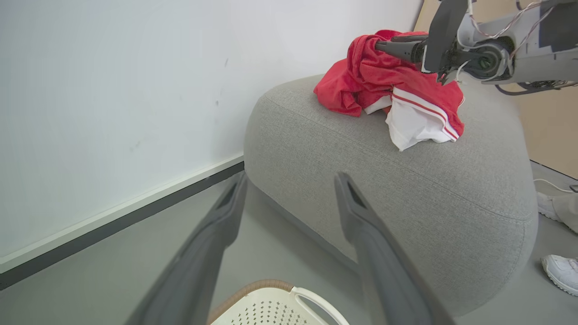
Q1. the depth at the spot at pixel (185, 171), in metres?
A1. approximately 0.568 metres

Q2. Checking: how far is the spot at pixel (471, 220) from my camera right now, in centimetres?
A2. approximately 28.4 centimetres

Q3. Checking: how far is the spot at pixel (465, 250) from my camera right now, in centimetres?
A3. approximately 28.9 centimetres

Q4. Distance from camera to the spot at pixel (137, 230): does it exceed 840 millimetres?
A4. no

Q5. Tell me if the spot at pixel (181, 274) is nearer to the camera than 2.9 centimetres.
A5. no

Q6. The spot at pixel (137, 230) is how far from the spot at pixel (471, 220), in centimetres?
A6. approximately 65.3 centimetres

